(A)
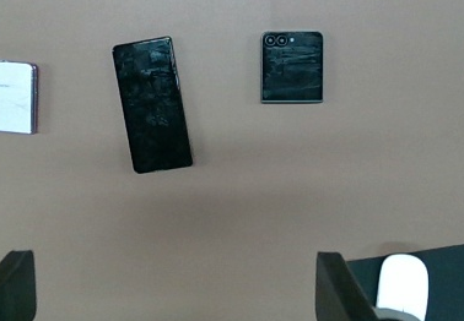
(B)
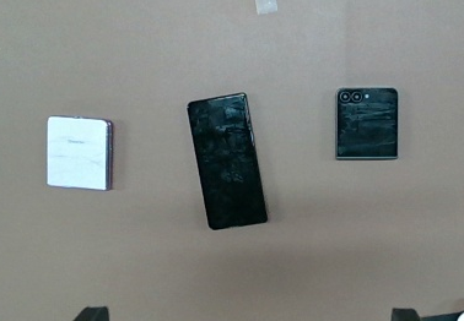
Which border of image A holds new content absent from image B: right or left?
right
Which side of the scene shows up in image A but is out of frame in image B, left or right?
right
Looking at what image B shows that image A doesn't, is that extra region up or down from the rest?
up
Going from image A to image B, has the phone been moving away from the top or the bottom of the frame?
the top
